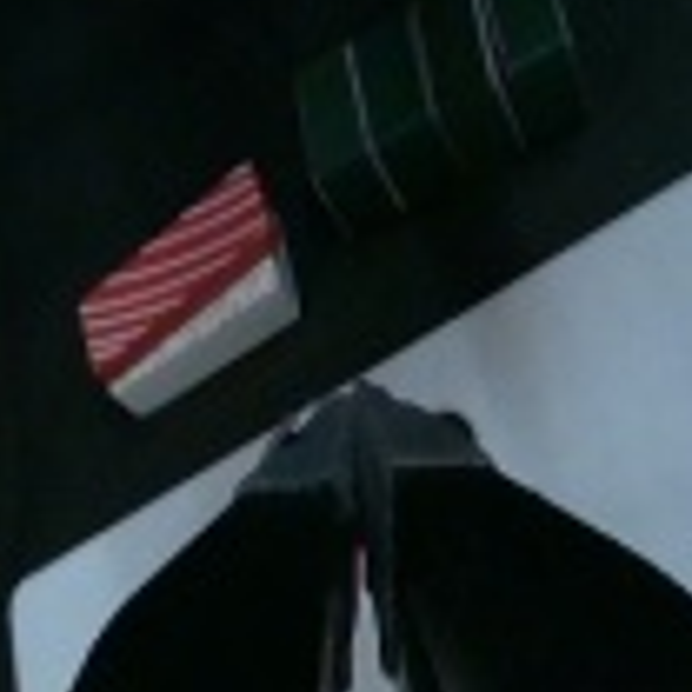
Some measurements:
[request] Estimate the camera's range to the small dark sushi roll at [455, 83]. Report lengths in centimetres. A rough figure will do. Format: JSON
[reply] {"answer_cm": 34}
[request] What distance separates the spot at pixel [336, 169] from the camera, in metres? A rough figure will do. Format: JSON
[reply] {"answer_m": 0.35}
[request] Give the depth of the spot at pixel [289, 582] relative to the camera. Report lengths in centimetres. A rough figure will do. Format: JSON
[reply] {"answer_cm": 9}
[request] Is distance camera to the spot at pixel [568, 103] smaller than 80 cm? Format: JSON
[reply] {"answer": true}
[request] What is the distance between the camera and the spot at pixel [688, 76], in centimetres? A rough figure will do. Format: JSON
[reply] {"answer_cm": 35}
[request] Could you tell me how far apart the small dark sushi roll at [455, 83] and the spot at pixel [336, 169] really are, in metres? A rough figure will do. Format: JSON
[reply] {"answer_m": 0.05}
